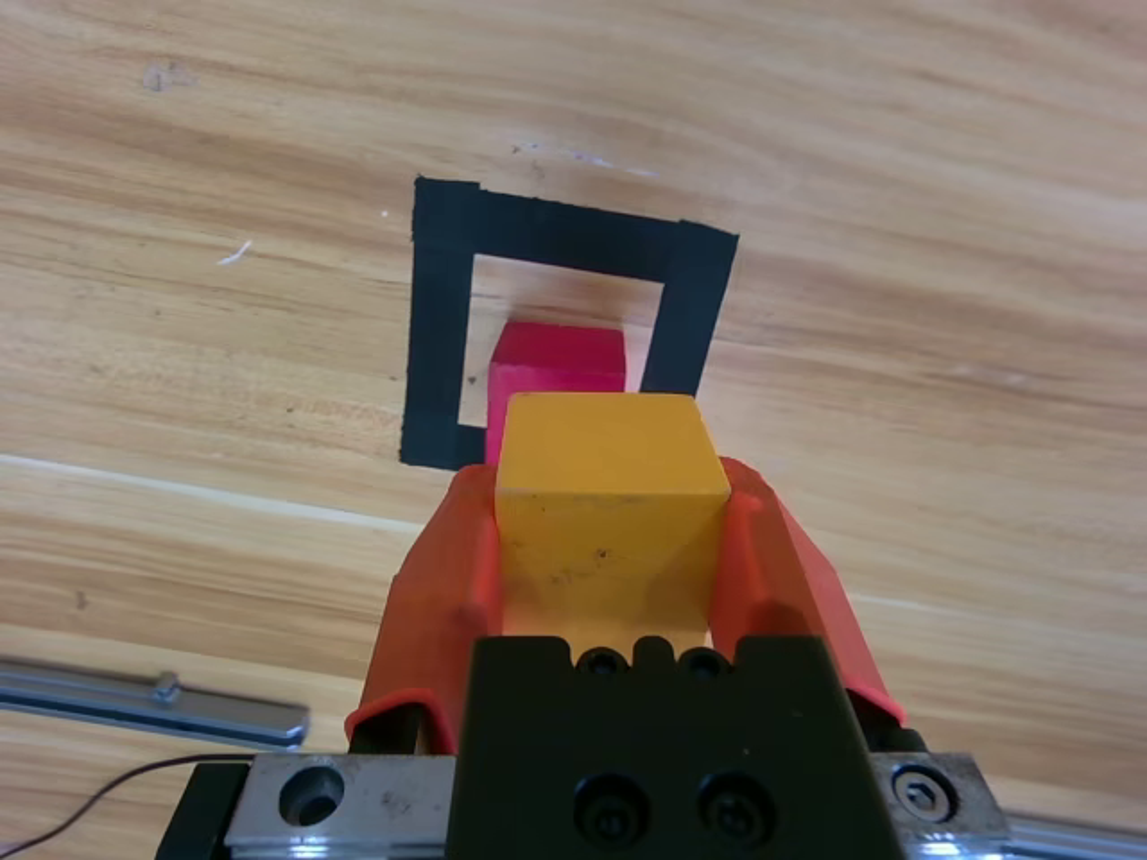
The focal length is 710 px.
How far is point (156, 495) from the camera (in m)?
0.277
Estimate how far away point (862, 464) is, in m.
0.256
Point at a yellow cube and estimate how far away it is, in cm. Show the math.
Pixel: (612, 497)
Opposite edges: (499, 524), (721, 524)
Size in the image = 721 - 499 = 222 px
Physical size ~ 3.9 cm
Distance = focal length * physical size / size in the image = 710 * 3.9 / 222 = 12.5 cm
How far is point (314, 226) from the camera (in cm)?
22.6
